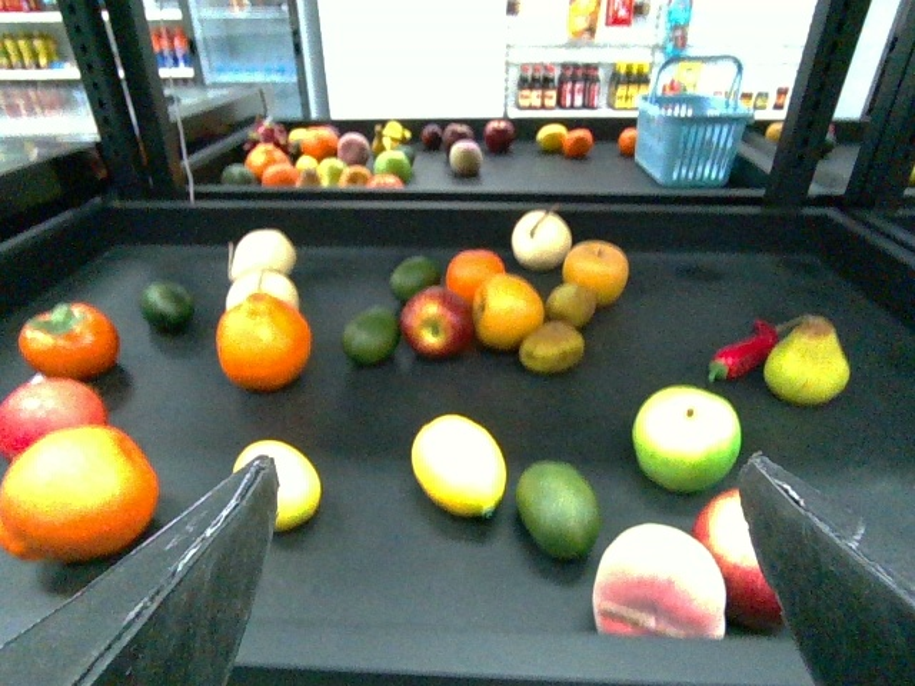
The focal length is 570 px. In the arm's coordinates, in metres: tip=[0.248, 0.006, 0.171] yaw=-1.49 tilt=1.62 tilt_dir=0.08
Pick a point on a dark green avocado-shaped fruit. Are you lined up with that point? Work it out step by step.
Dark green avocado-shaped fruit: at (558, 506)
Going straight down, the gripper lands: below the picture
Error right in the picture ≈ 0.057 m
Error up in the picture ≈ 0.238 m
Picture right, in the arm's axes = (cos(yaw), sin(yaw)) = (cos(-1.49), sin(-1.49)) = (0.081, -0.997)
Picture up, in the arm's axes = (-sin(yaw), cos(yaw)) = (0.997, 0.081)
Move = error right × picture right + error up × picture up = 0.057 × (0.081, -0.997) + 0.238 × (0.997, 0.081) = (0.242, -0.038) m
Target = tip + move = (0.248, 0.006) + (0.242, -0.038) = (0.490, -0.032) m
Distance to move = √(0.242² + (-0.038)²) = 0.245 m
Lined up (within 0.02 m)? 0.245 ≥ 0.02, so no
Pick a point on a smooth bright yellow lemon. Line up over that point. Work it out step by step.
Smooth bright yellow lemon: at (458, 463)
Going straight down, the gripper lands: below the picture
Error right in the picture ≈ -0.016 m
Error up in the picture ≈ 0.276 m
Picture right, in the arm's axes = (cos(yaw), sin(yaw)) = (cos(-1.49), sin(-1.49)) = (0.081, -0.997)
Picture up, in the arm's axes = (-sin(yaw), cos(yaw)) = (0.997, 0.081)
Move = error right × picture right + error up × picture up = -0.016 × (0.081, -0.997) + 0.276 × (0.997, 0.081) = (0.274, 0.038) m
Target = tip + move = (0.248, 0.006) + (0.274, 0.038) = (0.522, 0.044) m
Distance to move = √(0.274² + 0.038²) = 0.277 m
Already lined up (within 0.02 m)? 0.277 ≥ 0.02, so no
